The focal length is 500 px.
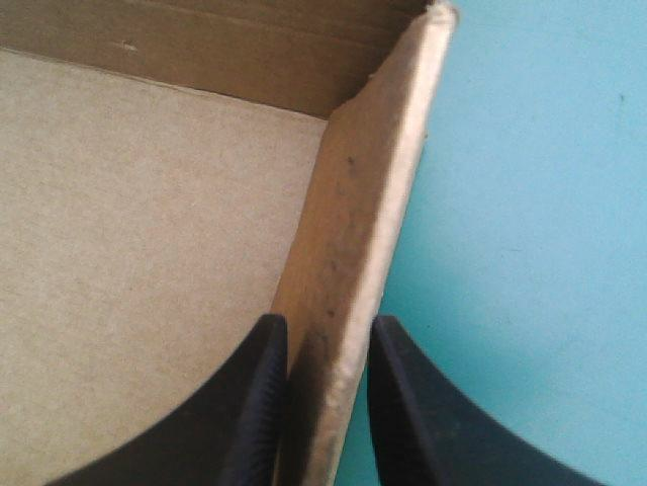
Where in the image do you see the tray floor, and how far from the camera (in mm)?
[131, 223], 209 mm

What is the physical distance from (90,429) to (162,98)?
0.455 ft

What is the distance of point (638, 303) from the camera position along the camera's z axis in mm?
173

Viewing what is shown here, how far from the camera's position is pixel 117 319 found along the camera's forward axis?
0.21 m

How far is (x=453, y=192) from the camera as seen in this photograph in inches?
7.38

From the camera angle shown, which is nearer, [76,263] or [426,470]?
[426,470]

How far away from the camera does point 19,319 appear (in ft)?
0.70

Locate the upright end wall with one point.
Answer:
(354, 233)

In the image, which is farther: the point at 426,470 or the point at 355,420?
the point at 355,420

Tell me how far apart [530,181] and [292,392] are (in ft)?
0.39

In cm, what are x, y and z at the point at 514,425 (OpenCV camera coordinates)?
(6.7, 7.2, 17.7)

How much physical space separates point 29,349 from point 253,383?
169 millimetres

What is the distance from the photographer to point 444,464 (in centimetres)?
6.4

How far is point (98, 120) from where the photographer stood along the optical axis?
8.51 inches

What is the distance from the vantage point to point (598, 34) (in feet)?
0.60

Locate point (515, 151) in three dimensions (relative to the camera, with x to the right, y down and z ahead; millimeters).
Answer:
(71, -25, 185)

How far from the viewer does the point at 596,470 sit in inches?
6.73

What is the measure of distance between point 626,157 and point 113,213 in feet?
0.65

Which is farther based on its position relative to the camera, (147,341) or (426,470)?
(147,341)
